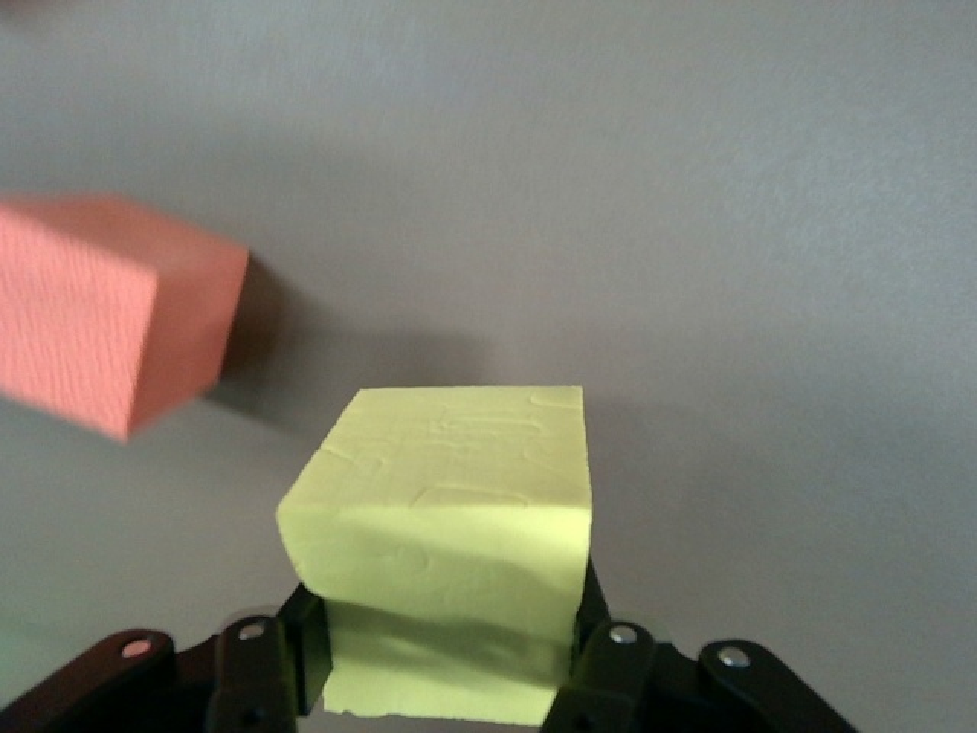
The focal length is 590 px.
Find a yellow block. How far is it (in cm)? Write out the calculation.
Position in the image: (435, 519)
Edge pixels: (290, 555), (586, 555)
Apparent span = 586 - 290 = 296 px
Physical span ≈ 6.2 cm
Depth = focal length * physical span / apparent span = 590 * 6.2 / 296 = 12.4 cm
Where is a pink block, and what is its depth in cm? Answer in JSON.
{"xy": [119, 293], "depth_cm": 17.6}
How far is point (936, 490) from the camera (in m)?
0.24
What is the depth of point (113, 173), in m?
0.23
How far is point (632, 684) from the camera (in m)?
0.10
